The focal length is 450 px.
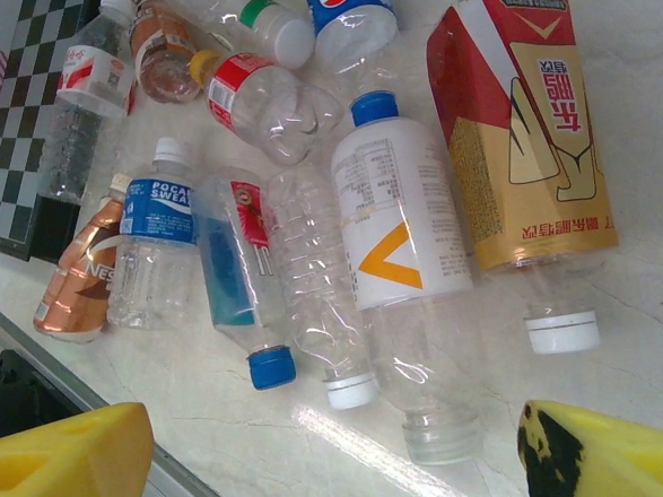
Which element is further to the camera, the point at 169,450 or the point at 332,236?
the point at 169,450

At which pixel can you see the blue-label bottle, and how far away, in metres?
(157, 211), 0.349 metres

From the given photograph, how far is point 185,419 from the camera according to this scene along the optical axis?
371 millimetres

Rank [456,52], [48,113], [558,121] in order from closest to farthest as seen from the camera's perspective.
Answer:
[558,121] → [456,52] → [48,113]

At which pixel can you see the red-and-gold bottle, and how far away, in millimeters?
[518, 121], 206 millimeters

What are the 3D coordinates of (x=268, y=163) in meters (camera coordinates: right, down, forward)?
(-0.053, -0.071, 0.371)

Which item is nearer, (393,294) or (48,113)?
(393,294)

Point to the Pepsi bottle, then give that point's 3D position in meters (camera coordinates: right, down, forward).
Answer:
(349, 8), at (0.012, -0.153, 0.286)

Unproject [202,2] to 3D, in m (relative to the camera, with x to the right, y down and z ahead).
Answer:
(-0.106, -0.202, 0.366)

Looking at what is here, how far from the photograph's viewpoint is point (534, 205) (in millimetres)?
199

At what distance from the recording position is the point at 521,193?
20.3 centimetres

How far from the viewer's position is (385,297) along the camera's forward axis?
228 millimetres

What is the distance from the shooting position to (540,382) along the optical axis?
24.3 cm

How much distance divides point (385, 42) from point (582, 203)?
0.178m

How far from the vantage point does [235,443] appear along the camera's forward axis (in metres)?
0.341

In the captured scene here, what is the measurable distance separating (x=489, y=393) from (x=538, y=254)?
0.099 meters

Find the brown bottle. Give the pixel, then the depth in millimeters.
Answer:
(78, 269), 399 millimeters

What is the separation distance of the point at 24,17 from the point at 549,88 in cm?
66.1

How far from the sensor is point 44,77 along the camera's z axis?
0.518 m

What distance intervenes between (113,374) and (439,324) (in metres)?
0.346

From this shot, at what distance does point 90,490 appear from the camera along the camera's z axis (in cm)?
7.0

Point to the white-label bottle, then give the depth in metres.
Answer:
[394,223], 0.231 metres
